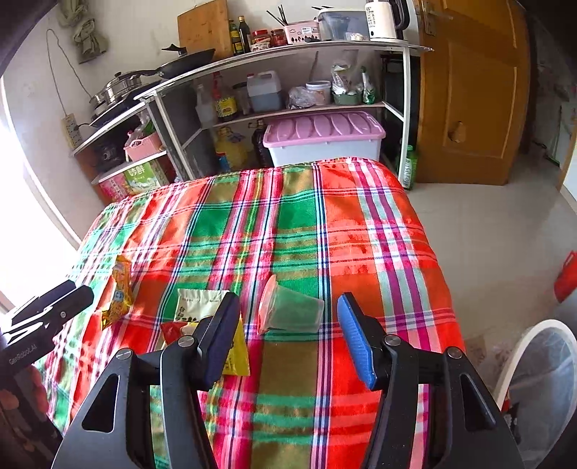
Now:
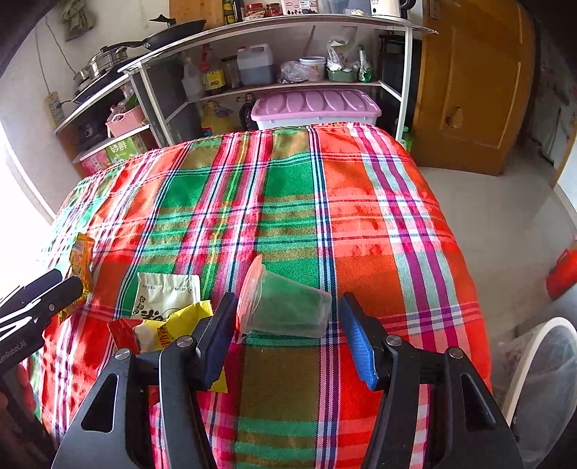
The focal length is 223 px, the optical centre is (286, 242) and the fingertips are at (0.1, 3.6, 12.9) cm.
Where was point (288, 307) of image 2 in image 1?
[296, 312]
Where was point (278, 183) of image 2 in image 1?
[288, 217]
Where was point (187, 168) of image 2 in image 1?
[212, 202]
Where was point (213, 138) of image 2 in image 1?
[232, 175]
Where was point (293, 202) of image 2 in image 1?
[299, 233]
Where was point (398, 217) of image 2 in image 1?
[383, 242]
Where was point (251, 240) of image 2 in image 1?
[268, 264]
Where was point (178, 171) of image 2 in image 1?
[204, 205]
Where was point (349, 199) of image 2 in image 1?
[344, 229]
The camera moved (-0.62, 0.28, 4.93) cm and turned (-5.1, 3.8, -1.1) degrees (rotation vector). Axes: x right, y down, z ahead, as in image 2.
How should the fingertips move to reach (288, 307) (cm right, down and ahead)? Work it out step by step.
In image 1: (296, 312)
Lens distortion: small
Without the rotation = (296, 312) rotated by (5.1, -3.8, 1.1) degrees = (280, 291)
Shift in y = 291 - 307 = -16 px
Pixels from centre = 291 - 242 = 49 px
Depth = (focal length × move down - pixels from centre × move ahead) / shift = (223 × 0.28 - 49 × 4.93) / (-16) = (62.44 - 241.57) / (-16) = -179.13 / (-16) = 11.2 cm
Right of the camera = (x - centre x) × depth / focal length = (288 - 286) × 11.2 / 223 = 0.1 cm
Down from the camera = (y - centre y) × depth / focal length = (307 - 242) × 11.2 / 223 = 3.3 cm
Offset = (right, down, depth) - fingertips = (0.1, 3.3, 11.2) - (0.1, 3.6, 12.9) = (0.0, -0.3, -1.7) cm
Would closing now pinch that exact spot? yes
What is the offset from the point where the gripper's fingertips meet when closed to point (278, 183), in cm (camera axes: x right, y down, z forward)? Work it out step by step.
In image 1: (288, 217)
Lens distortion: too large to triangulate
Depth by eye ≈ 19.5 cm
Right of the camera = (x - centre x) × depth / focal length = (278 - 286) × 19.5 / 223 = -0.7 cm
Down from the camera = (y - centre y) × depth / focal length = (183 - 242) × 19.5 / 223 = -5.2 cm
Offset = (right, down, depth) - fingertips = (-0.7, -5.2, 19.5) - (0.1, 3.6, 12.9) = (-0.8, -8.8, 6.6) cm
Would closing now pinch that exact spot? no
